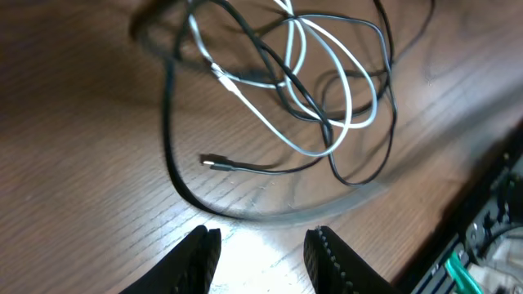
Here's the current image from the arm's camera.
How far must the arm move sideways so the gripper is aligned with the small plug at (x=213, y=162), in centimeters? Roughly is fine. Spell it out.

left by four centimetres

How far should I advance the hand so its fingertips are level with the small plug at (x=213, y=162), in centimeters? Roughly is fine. Spell it out.

twelve centimetres

